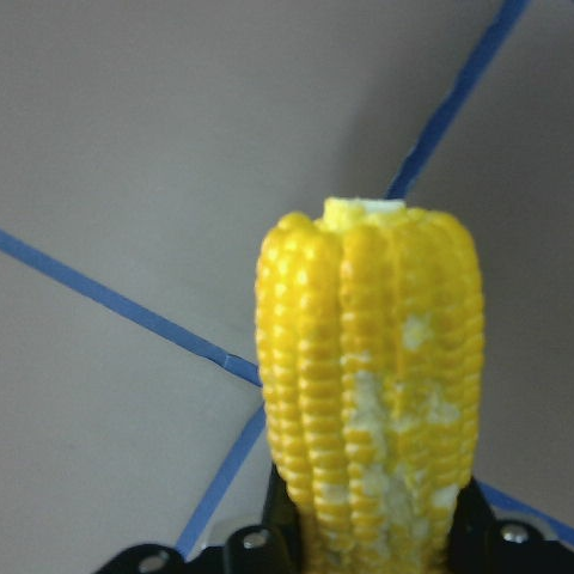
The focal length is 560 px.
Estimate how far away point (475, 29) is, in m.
0.231
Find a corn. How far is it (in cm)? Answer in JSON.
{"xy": [370, 293], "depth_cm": 11.7}
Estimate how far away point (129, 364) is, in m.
0.279
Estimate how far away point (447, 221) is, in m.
0.126
